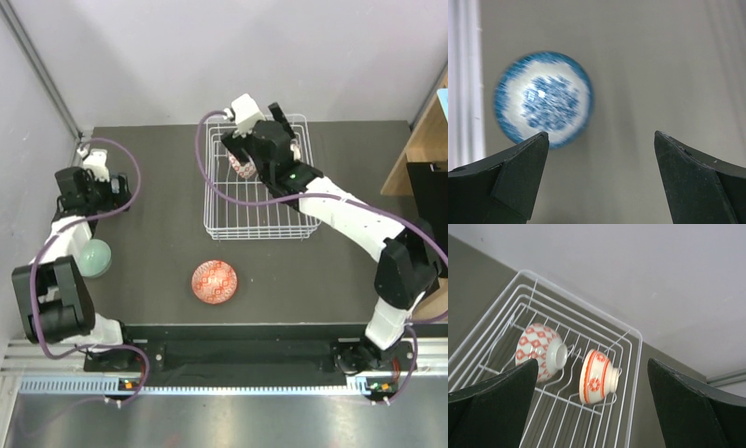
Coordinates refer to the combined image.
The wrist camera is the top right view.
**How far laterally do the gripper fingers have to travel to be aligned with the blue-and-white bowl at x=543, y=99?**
I'd say 7.9 cm to the left.

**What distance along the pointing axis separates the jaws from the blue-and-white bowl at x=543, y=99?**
Looks like 9.4 cm.

